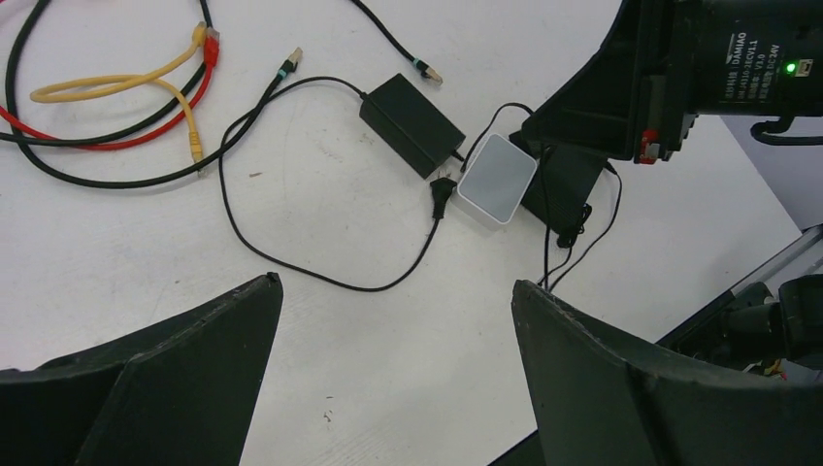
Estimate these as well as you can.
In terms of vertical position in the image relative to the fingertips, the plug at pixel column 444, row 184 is further up.
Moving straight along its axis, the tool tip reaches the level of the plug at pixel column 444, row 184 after 25.1 cm.
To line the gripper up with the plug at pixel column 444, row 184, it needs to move 4.0 cm to the right.
